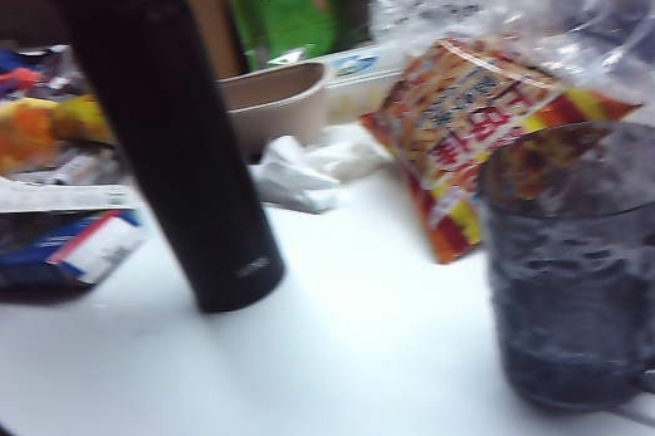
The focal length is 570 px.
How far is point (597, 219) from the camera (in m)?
0.186
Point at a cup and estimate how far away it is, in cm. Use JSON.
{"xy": [591, 275], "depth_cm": 20.1}
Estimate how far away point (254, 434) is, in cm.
27.5
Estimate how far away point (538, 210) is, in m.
0.264
